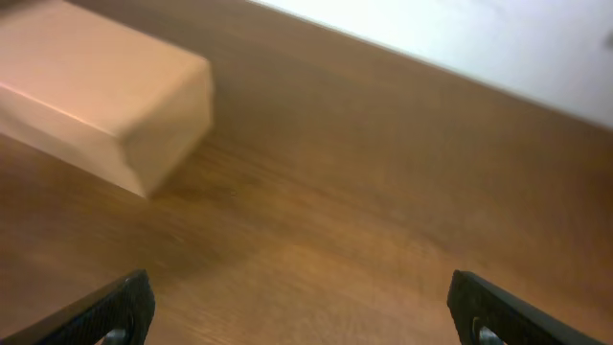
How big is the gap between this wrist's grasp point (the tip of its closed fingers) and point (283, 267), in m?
0.229

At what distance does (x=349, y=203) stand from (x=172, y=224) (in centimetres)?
19.9

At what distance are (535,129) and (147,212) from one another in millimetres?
632

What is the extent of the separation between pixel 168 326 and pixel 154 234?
0.090 metres

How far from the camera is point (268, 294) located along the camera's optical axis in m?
0.295

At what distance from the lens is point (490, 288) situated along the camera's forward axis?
7.8 centimetres

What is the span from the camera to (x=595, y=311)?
34.7 centimetres

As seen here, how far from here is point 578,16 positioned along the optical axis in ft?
1.646

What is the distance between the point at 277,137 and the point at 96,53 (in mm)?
219

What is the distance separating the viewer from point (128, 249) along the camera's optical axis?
0.973ft

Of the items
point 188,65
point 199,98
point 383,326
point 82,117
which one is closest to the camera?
point 82,117

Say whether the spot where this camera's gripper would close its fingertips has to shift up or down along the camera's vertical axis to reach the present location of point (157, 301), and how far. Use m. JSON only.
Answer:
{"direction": "down", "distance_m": 0.081}

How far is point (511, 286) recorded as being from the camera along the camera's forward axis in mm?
348

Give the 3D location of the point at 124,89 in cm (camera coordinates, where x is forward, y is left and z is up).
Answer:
(28.4, 16.5, 7.5)

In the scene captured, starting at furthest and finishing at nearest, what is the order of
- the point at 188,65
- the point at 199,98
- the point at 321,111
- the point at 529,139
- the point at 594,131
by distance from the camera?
the point at 594,131
the point at 529,139
the point at 321,111
the point at 199,98
the point at 188,65

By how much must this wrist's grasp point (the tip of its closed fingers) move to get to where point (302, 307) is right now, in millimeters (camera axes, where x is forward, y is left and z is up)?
(199, 1, -94)

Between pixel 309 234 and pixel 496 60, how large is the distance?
517 millimetres

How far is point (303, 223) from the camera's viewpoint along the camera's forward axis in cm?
34.8

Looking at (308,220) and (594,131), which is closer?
(308,220)

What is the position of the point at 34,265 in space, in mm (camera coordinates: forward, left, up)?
(273, 239, -84)

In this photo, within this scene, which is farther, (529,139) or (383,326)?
(529,139)

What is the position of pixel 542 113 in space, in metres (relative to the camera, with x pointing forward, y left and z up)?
(0.589, -0.458, 0.111)

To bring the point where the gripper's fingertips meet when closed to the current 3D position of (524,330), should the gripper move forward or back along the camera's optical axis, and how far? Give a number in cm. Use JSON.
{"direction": "back", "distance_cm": 3.0}

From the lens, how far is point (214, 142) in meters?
0.398

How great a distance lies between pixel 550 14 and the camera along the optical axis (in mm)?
510

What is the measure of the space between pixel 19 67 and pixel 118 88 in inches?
3.46

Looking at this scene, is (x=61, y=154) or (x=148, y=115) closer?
(x=148, y=115)
